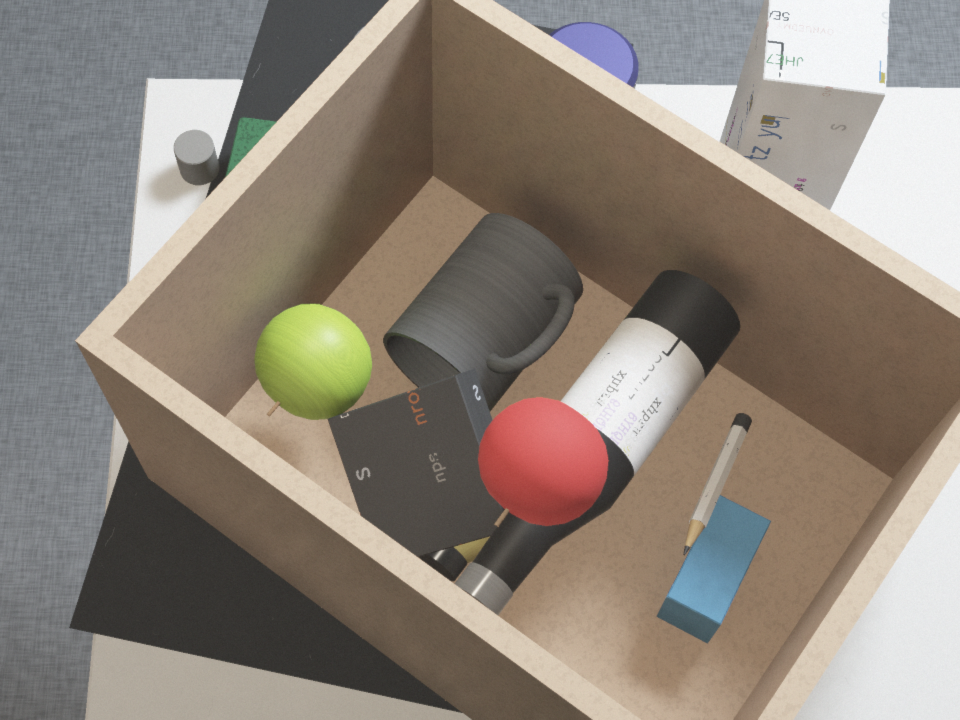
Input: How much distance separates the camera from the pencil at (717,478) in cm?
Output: 95.6 cm.
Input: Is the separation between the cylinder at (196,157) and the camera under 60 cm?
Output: No.
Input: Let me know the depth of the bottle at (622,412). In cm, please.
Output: Roughly 88.7 cm.
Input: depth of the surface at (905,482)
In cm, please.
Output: The surface at (905,482) sits about 85.4 cm away.
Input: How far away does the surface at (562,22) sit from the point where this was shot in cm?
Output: 207.7 cm or so.
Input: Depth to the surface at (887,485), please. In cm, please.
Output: 101.5 cm from the camera.
